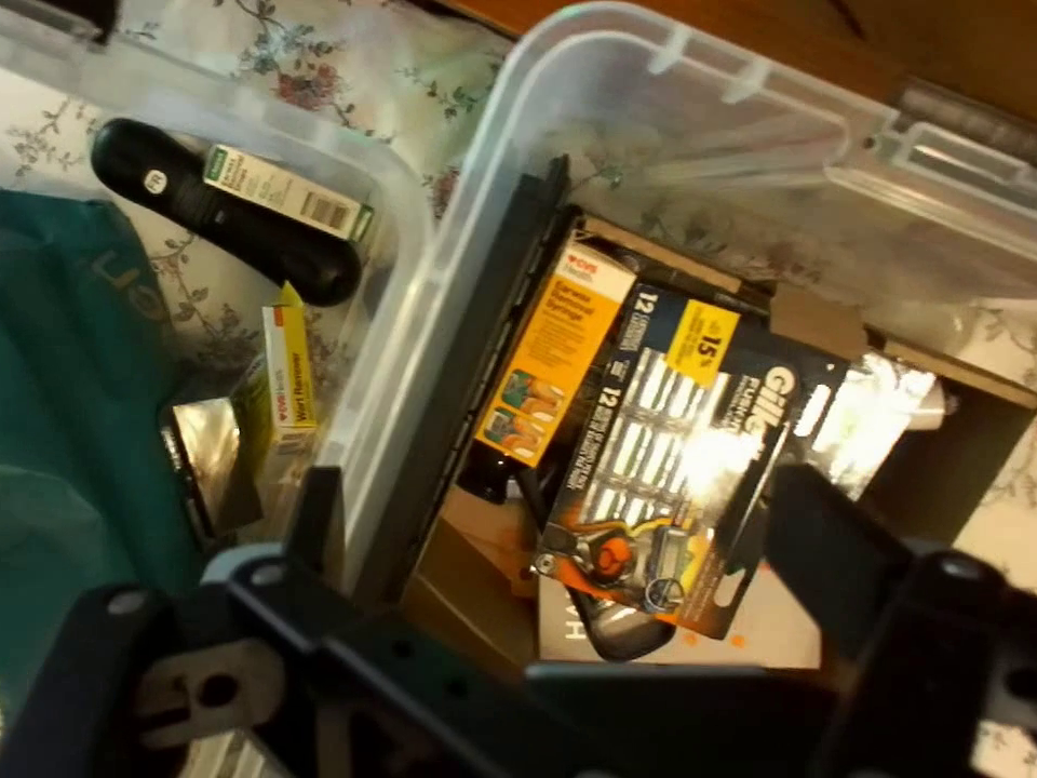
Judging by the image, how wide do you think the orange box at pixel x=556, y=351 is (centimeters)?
4.6
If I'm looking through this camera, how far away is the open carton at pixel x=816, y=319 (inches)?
17.1
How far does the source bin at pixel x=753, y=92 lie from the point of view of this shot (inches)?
10.9
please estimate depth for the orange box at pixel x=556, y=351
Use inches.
18.3
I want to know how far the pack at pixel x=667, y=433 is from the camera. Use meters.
0.492
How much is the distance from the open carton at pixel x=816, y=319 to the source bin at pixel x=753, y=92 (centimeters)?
19.7
